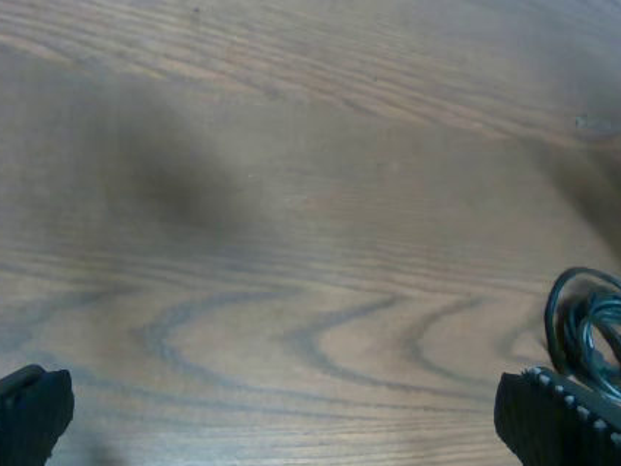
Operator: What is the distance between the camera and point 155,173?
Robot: Around 37 centimetres
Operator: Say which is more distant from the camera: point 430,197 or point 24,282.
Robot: Point 430,197
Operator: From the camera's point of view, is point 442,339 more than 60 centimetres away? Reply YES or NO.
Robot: NO
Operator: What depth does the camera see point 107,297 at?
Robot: Around 33 centimetres
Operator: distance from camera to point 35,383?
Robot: Around 8 centimetres
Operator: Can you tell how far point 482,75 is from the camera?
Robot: Around 55 centimetres
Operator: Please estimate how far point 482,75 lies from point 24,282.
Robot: Around 51 centimetres
